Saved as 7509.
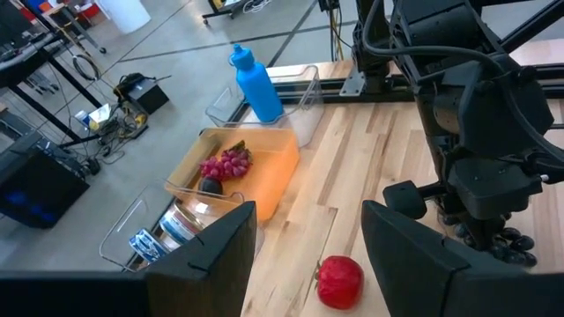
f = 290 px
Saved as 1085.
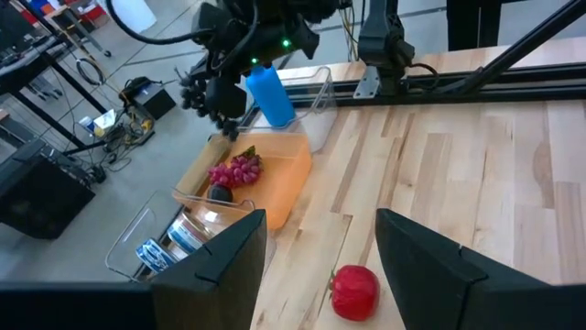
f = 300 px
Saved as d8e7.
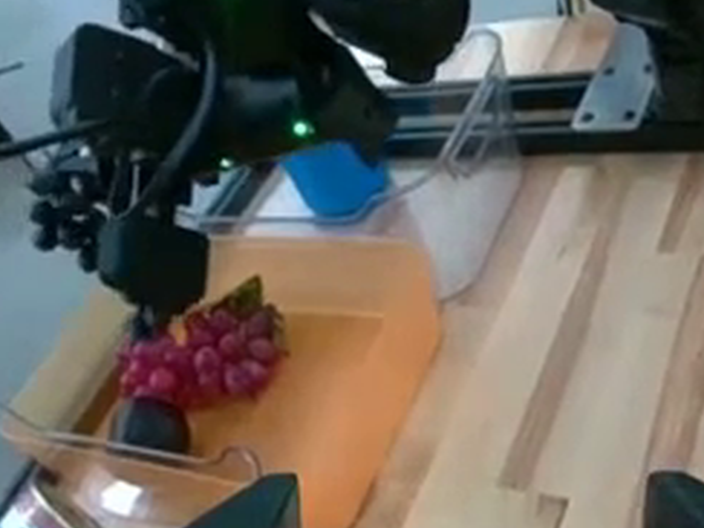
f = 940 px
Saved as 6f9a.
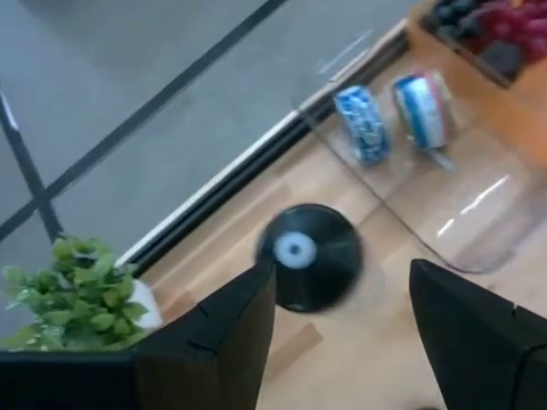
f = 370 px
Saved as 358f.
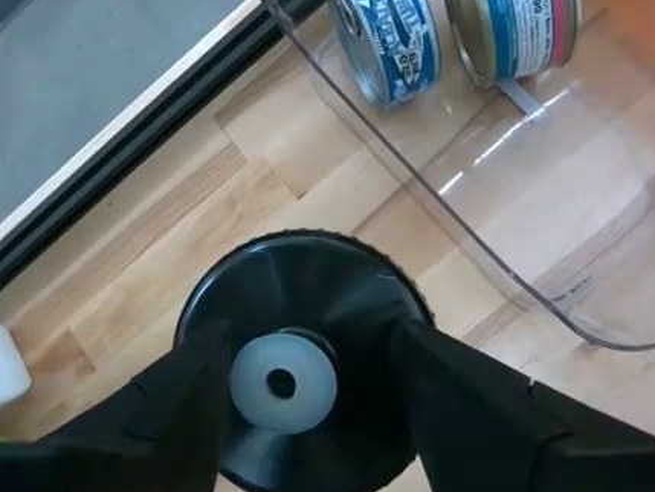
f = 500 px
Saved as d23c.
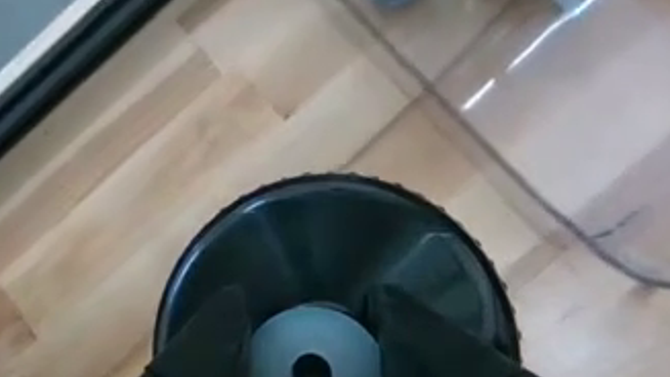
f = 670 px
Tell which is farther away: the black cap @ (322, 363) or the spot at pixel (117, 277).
the spot at pixel (117, 277)

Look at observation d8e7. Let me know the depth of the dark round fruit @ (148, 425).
~22.9 inches

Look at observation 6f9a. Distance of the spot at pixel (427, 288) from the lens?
~3.5 inches

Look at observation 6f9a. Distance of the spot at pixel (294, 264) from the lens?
~8.2 inches

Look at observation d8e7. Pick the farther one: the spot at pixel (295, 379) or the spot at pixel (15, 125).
the spot at pixel (15, 125)

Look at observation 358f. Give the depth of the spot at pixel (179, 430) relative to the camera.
~2.5 inches

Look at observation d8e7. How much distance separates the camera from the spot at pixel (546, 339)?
~22.6 inches

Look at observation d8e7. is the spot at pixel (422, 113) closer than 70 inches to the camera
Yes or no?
yes

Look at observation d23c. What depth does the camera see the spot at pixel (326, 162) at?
~13.9 inches

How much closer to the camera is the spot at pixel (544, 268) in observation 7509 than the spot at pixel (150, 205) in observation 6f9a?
50.3 inches

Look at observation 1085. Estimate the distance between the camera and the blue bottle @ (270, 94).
~26.3 inches

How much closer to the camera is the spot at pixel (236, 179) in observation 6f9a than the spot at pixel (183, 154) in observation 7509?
73.9 inches

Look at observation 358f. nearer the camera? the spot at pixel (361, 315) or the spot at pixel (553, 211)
the spot at pixel (361, 315)

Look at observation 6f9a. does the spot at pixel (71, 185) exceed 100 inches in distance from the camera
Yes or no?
no

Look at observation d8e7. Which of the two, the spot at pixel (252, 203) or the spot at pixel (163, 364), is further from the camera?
the spot at pixel (252, 203)

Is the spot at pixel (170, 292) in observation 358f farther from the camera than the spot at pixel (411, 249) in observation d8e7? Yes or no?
no

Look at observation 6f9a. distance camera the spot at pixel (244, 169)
~18.7 inches

